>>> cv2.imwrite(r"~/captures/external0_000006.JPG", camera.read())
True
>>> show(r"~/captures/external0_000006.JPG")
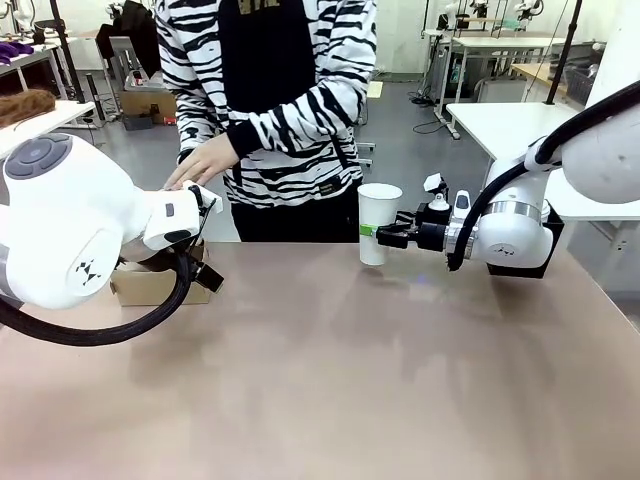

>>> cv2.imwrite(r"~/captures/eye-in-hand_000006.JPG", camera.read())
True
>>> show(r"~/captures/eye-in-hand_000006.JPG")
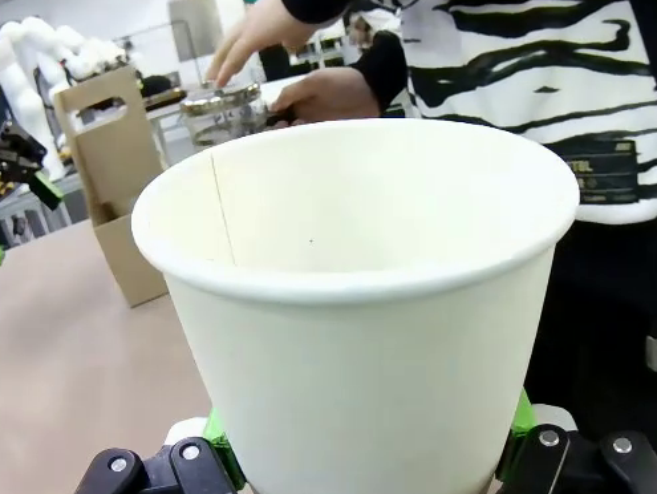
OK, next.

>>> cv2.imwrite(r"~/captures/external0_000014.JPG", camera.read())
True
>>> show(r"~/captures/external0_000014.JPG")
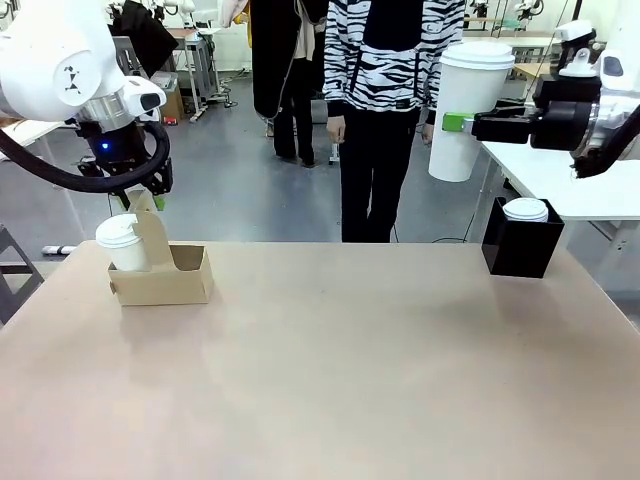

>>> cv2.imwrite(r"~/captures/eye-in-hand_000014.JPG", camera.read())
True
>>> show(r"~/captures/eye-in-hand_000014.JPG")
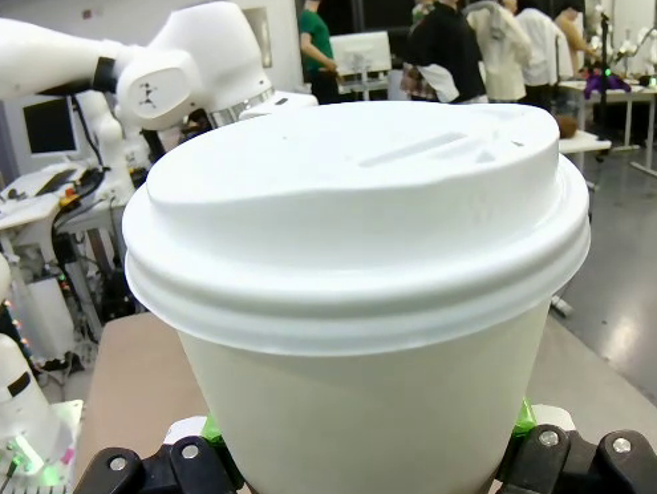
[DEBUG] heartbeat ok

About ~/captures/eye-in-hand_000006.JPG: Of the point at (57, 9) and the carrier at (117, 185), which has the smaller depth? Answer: The carrier at (117, 185)
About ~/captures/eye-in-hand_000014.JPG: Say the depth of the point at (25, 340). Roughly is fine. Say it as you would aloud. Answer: Two hundred seventeen centimetres
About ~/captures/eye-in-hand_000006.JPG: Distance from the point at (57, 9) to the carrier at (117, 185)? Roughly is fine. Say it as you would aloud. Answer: Six hundred eight centimetres
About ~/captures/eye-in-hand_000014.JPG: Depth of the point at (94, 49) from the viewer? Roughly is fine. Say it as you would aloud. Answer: Fifty centimetres
